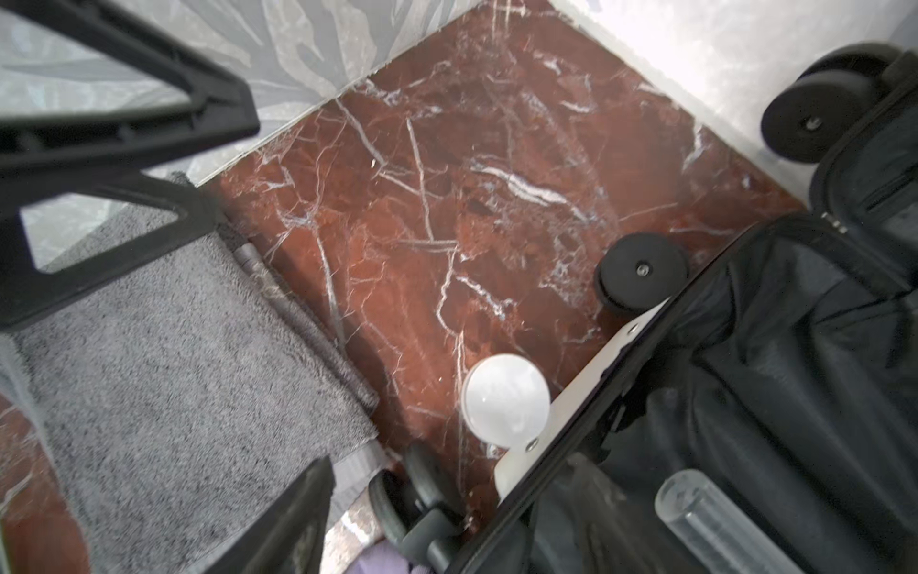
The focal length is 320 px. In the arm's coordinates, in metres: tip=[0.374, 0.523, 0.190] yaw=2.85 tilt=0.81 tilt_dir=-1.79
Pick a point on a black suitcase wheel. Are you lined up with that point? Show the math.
Black suitcase wheel: pixel (642, 270)
Going straight down, the gripper lands at: (459, 434)
Error right in the image ~ 0.144 m
Error up in the image ~ 0.112 m
Image right, in the arm's axes = (cos(yaw), sin(yaw)) = (cos(2.85), sin(2.85)) = (-0.958, 0.287)
Image up, in the arm's axes = (-sin(yaw), cos(yaw)) = (-0.287, -0.958)
Move = error right * image right + error up * image up = 0.144 * (-0.958, 0.287) + 0.112 * (-0.287, -0.958) = (-0.170, -0.066) m
New position = tip + move = (0.374, 0.523) + (-0.170, -0.066) = (0.204, 0.457) m
Distance to move = sqrt((-0.170)**2 + (-0.066)**2) = 0.182 m
Lined up (within 0.02 m)? 0.182 >= 0.02, so no
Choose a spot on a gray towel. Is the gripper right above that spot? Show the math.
Gray towel: pixel (183, 405)
Going straight down, the gripper lands at: (459, 434)
Error right in the image ~ -0.209 m
Error up in the image ~ 0.021 m
Image right, in the arm's axes = (cos(yaw), sin(yaw)) = (cos(2.85), sin(2.85)) = (-0.958, 0.287)
Image up, in the arm's axes = (-sin(yaw), cos(yaw)) = (-0.287, -0.958)
Move = error right * image right + error up * image up = -0.209 * (-0.958, 0.287) + 0.021 * (-0.287, -0.958) = (0.194, -0.080) m
New position = tip + move = (0.374, 0.523) + (0.194, -0.080) = (0.568, 0.443) m
Distance to move = sqrt(0.194**2 + (-0.080)**2) = 0.210 m
Lined up (within 0.02 m)? 0.210 >= 0.02, so no
